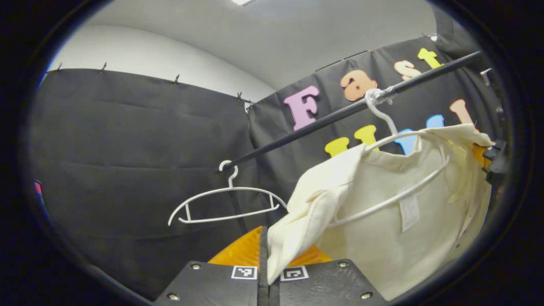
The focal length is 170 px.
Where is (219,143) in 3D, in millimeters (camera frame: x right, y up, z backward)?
(-378, 77, -1131)

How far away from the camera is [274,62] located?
7.178 ft

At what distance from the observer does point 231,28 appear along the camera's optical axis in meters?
1.45

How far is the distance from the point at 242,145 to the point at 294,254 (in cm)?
125.2

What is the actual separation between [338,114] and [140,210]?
0.91 metres

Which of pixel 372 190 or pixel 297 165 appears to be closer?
pixel 372 190

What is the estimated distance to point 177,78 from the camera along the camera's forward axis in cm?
104.4

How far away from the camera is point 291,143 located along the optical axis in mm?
1176

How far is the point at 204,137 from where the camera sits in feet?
3.44

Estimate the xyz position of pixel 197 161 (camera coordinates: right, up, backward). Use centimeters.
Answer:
(-46.0, -6.5, -92.1)

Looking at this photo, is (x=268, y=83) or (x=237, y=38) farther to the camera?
(x=268, y=83)

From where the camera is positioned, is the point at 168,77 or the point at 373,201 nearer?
the point at 373,201

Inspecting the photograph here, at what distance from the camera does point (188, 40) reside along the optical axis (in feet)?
4.77

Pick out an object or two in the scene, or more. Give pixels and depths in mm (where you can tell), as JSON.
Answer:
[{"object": "black rail", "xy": [350, 109], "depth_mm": 262}, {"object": "cream shirt", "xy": [385, 233]}, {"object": "bare white hanger", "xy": [228, 203]}]

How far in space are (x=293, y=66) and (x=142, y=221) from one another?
2.83 metres

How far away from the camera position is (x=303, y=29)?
155.1 centimetres

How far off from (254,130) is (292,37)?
1.67 meters

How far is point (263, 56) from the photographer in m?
2.05
